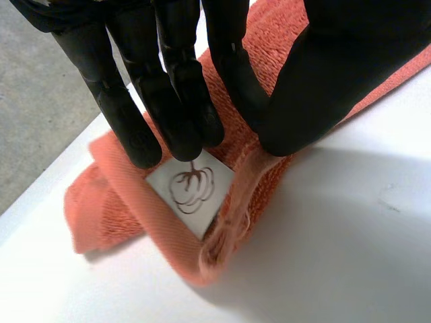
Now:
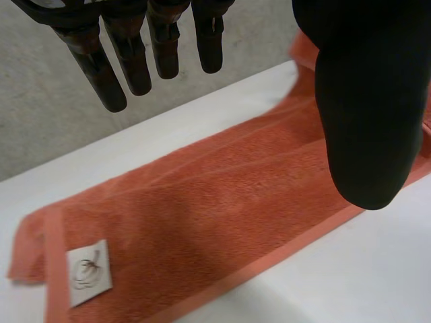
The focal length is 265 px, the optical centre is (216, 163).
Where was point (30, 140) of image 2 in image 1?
[37, 128]
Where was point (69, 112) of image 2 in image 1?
[63, 80]
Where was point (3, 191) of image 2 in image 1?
[35, 191]
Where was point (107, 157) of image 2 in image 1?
hidden
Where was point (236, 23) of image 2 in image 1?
out of view
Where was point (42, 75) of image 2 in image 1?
[10, 45]
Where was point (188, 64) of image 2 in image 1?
out of view
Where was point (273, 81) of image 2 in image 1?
out of view
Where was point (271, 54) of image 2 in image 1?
out of view
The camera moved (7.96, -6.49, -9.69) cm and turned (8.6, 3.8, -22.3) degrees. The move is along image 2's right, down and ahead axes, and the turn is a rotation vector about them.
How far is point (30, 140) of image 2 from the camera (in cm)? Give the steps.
Match in image 1: (37, 128)
Lens distortion: small
With the camera's turn undone = (37, 128) rotated by (-8.6, -3.8, 22.3) degrees = (36, 97)
Shift in y = 97 − 140 = -43 px
Pixels from centre = 97 − 163 = -66 px
Depth = (focal length × move down − pixels from centre × move ahead) / shift = (265 × (-6.49) − (-66) × (-9.69)) / (-43) = (-1719.85 − 639.54) / (-43) = -2359.39 / (-43) = 54.9 cm
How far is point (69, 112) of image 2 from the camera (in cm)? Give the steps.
Match in image 1: (63, 80)
Lens distortion: small
With the camera's turn undone = (63, 80) rotated by (-8.6, -3.8, 22.3) degrees = (83, 65)
Shift in y = 65 − 112 = -47 px
Pixels from centre = 65 − 163 = -98 px
Depth = (focal length × move down − pixels from centre × move ahead) / shift = (265 × (-6.49) − (-98) × (-9.69)) / (-47) = (-1719.85 − 949.62) / (-47) = -2669.47 / (-47) = 56.8 cm
